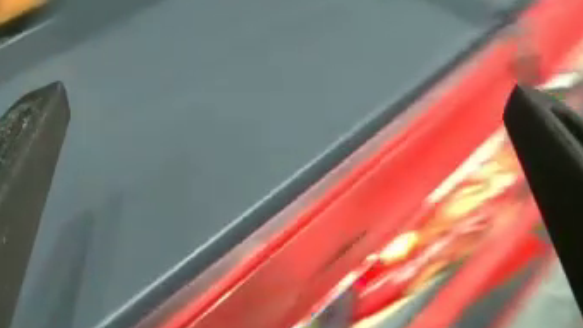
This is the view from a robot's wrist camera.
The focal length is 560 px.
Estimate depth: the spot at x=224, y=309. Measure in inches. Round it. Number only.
7
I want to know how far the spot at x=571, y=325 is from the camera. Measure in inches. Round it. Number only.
35
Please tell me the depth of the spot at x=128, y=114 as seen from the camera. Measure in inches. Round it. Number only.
8
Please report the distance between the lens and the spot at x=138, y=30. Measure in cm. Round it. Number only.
24
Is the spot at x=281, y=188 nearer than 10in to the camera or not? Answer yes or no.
Yes
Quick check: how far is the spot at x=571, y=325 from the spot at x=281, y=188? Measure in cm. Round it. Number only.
83
